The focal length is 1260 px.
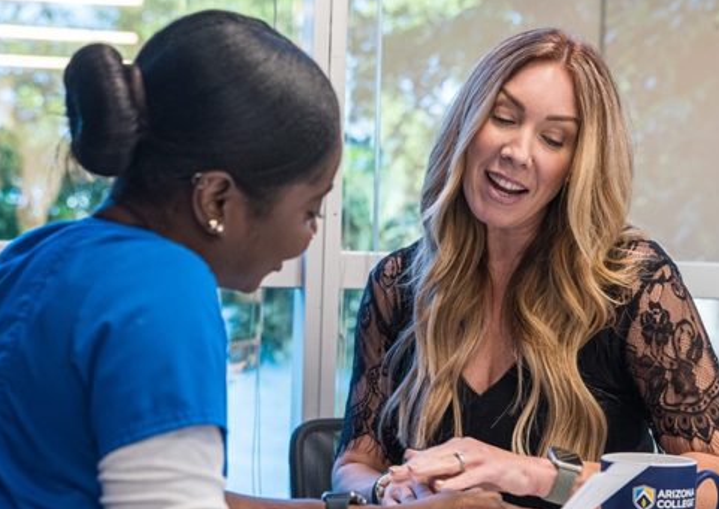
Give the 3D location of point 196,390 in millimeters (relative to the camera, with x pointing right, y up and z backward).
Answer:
(-152, -127, -1178)

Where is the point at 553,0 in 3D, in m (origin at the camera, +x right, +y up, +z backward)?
(0.55, 0.72, -3.60)

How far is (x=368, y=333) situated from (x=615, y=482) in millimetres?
1010

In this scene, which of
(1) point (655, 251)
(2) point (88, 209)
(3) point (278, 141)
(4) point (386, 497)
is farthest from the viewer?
(2) point (88, 209)

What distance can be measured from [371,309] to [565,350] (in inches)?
17.4

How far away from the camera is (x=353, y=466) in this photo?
2.23 meters

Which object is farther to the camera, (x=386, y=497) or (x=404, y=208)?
(x=404, y=208)

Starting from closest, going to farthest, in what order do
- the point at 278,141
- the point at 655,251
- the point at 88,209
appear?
the point at 278,141 → the point at 655,251 → the point at 88,209

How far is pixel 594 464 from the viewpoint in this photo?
1973 millimetres

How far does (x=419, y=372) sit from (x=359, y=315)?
0.26m

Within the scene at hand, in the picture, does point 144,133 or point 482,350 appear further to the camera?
point 482,350

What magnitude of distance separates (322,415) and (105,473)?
2.03 m

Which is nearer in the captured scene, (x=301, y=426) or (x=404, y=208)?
(x=301, y=426)

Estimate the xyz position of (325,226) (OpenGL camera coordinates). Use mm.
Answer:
(-86, 71, -3168)

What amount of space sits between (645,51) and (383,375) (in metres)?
1.66

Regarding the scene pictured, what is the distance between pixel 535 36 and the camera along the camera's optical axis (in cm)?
244

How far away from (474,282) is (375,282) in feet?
0.69

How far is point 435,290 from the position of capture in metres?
2.42

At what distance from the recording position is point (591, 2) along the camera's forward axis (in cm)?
362

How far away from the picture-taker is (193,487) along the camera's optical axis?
46.3 inches

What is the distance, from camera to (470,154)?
2.43 metres

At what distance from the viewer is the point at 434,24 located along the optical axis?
3.48m

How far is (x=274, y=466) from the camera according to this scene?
3.28m
